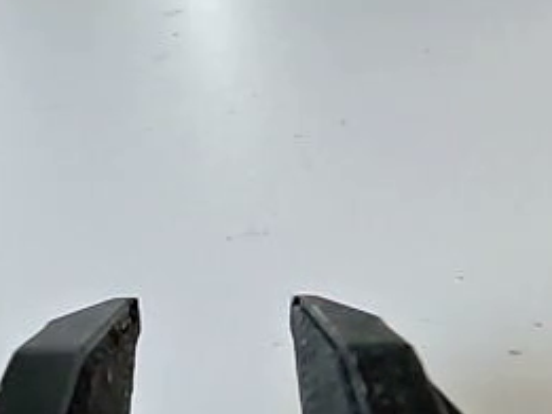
point (385, 377) distance to camera - 70 millimeters
3D dist point (136, 36) to point (449, 142) - 151 millimeters
nearest to cam (point (449, 142)|point (398, 237)) - Point (398, 237)
Euclidean distance point (385, 377) to point (398, 237) - 92 millimeters
point (390, 347)/point (136, 36) closer to camera - Point (390, 347)
lens-to-point (358, 241) distance - 160 millimeters
point (358, 241) ↔ point (390, 347) distance - 85 millimeters
camera-to-point (49, 237) distance - 173 millimeters
